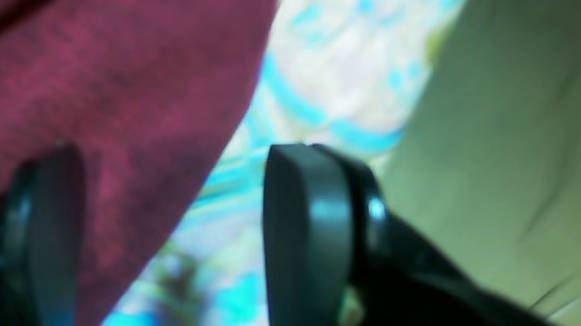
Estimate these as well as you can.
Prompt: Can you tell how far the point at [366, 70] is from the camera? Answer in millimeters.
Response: It's about 166mm away.

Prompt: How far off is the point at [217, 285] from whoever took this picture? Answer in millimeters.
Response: Its depth is about 147mm.

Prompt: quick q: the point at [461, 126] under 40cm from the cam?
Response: Yep.

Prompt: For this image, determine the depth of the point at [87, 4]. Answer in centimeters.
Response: That's 13.1cm.

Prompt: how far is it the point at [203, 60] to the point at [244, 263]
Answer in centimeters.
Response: About 5.7cm.

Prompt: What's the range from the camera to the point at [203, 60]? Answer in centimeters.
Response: The point at [203, 60] sits about 14.4cm away.

